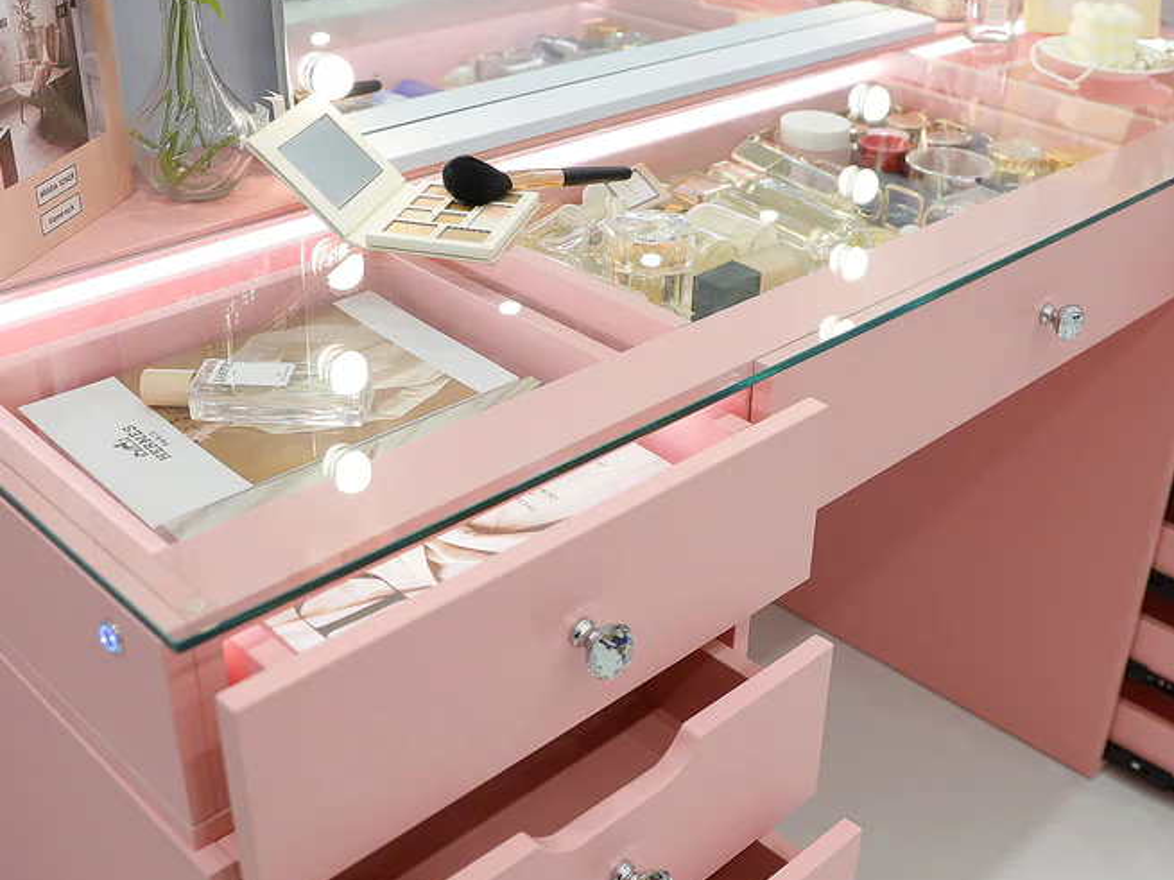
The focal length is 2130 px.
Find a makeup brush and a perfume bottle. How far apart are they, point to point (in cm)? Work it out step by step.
Makeup brush: at (500, 183), depth ≈ 138.8 cm
Perfume bottle: at (280, 391), depth ≈ 123.4 cm
Offset in the image plane ≈ 17.8 cm
Depth offset = 138.8 − 123.4 = 15.4 cm
Total distance = √(offset in the image plane² + depth offset²) = √(17.8² + 15.4²) = 23.5 cm
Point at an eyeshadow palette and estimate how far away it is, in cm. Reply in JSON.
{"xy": [379, 190], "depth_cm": 139.4}
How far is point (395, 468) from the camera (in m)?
1.15
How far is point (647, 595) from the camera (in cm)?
118.9
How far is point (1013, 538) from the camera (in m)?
1.98
